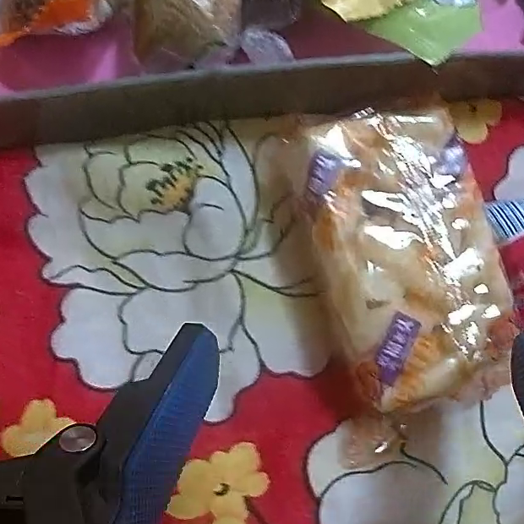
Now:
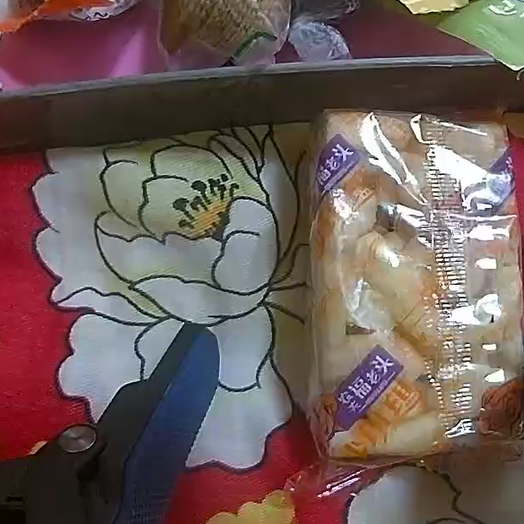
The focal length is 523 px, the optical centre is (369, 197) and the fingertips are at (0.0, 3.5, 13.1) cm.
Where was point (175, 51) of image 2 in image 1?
[144, 59]
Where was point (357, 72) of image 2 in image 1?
[300, 71]
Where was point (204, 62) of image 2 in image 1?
[169, 67]
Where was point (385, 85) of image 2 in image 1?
[327, 82]
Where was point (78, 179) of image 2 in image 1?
[62, 169]
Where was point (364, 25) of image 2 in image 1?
[305, 31]
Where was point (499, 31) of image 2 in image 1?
[420, 32]
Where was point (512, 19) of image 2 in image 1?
[433, 21]
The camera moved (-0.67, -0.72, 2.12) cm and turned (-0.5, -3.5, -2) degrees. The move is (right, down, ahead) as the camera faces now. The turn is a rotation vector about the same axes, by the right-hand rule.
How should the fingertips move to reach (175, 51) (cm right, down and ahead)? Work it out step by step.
Same point in image 1: (144, 59)
Lens distortion: too large to triangulate
Depth by eye ~ 11.1 cm
Right of the camera ~ -4.5 cm
Down from the camera ~ -3.3 cm
From the fingertips = (right, down, depth) - fingertips = (-4.5, -3.3, 11.1) - (0.0, 3.5, 13.1) = (-4.5, -6.8, -2.0) cm
Would the fingertips close on that exact spot? no
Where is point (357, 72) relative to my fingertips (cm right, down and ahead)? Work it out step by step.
Same point in image 1: (300, 71)
Lens distortion: too large to triangulate
Depth by eye ~ 11.1 cm
Right of the camera = (x - centre x) * depth / focal length = (357 - 369) * 11.1 / 523 = -0.3 cm
Down from the camera = (y - centre y) * depth / focal length = (72 - 197) * 11.1 / 523 = -2.7 cm
From the fingertips = (right, down, depth) - fingertips = (-0.3, -2.7, 11.1) - (0.0, 3.5, 13.1) = (-0.3, -6.2, -2.0) cm
Would the fingertips close on that exact spot? no
